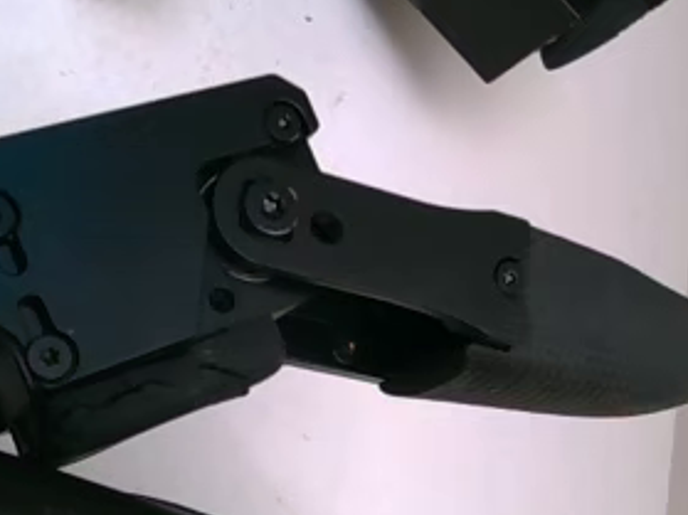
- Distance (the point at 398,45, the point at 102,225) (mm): 250
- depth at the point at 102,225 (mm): 80
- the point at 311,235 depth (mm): 90
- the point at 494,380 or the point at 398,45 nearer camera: point at 494,380
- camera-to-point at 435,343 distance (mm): 101
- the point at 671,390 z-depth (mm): 115
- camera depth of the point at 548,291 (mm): 102
